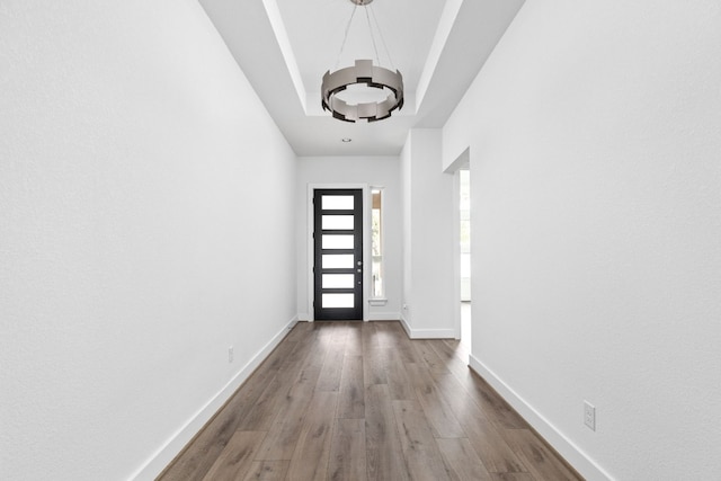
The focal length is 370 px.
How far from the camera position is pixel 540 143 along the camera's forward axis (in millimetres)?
2244

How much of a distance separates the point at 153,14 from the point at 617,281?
2500mm

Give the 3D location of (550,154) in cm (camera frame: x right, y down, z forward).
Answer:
(109, -49, 213)

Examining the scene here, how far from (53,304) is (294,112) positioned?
348cm

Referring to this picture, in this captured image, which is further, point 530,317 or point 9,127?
point 530,317

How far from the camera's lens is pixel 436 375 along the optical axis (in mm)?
3393

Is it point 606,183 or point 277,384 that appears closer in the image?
point 606,183

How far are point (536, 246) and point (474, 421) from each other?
1.21 metres

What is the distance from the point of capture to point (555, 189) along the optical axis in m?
2.07

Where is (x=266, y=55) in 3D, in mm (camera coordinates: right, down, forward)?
(-768, -1508, 3035)

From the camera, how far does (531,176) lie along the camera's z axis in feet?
7.77

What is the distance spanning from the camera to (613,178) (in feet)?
5.24

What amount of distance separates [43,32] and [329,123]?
357 cm

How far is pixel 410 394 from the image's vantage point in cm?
293

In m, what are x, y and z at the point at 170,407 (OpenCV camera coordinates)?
(-1.02, 0.89, 1.99)

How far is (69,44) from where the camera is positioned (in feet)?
4.33

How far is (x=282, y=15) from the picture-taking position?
302cm

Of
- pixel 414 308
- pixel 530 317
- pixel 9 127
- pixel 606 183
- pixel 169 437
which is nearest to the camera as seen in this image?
pixel 9 127

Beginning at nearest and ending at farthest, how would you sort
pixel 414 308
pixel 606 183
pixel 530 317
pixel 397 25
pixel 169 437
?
pixel 606 183 < pixel 169 437 < pixel 530 317 < pixel 397 25 < pixel 414 308

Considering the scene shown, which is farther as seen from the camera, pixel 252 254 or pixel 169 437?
pixel 252 254

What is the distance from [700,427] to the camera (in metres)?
1.22

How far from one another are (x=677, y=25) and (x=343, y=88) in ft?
5.91

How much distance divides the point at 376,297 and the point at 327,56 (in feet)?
12.6
